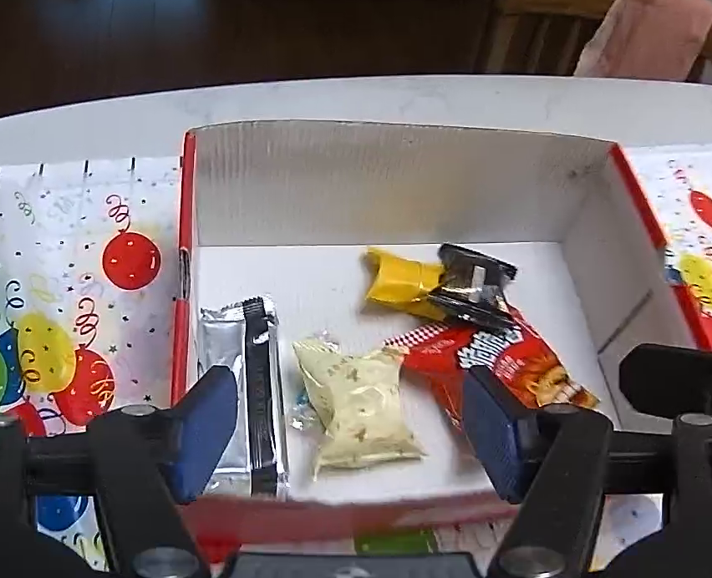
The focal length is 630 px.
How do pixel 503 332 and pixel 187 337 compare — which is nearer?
pixel 187 337

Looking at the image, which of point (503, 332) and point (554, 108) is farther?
point (554, 108)

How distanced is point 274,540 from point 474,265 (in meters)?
0.210

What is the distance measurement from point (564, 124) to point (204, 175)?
0.361 metres

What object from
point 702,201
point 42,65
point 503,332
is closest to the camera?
point 503,332

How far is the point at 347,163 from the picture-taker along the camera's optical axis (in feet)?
1.242

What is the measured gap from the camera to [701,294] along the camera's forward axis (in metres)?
0.463

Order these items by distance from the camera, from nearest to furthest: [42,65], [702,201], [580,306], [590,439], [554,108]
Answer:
[590,439]
[580,306]
[702,201]
[554,108]
[42,65]

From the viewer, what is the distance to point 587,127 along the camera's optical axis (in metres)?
0.563

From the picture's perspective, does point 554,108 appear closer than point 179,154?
No

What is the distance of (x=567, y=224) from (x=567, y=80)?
0.784 ft

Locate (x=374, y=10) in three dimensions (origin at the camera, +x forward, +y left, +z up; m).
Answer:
(1.939, -0.064, 0.924)

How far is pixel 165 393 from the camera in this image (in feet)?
1.178

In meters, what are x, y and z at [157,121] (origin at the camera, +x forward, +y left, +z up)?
(0.486, 0.165, 0.136)

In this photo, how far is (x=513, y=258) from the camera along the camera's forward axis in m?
0.455

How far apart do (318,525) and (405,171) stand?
0.222 metres

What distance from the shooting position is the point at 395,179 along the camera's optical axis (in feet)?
1.298

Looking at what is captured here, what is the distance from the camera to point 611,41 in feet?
2.662

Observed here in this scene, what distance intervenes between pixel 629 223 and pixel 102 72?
5.382 feet

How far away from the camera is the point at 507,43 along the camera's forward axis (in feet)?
2.653

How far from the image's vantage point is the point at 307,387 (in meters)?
0.340

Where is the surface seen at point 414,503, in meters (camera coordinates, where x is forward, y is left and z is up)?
(0.246, -0.024, -0.088)

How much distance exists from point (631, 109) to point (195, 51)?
1443 millimetres
